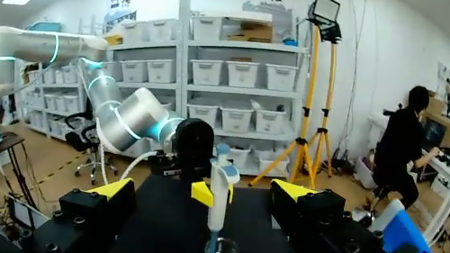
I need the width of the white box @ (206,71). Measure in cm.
25.4 centimeters
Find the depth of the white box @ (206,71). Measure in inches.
66.6 inches
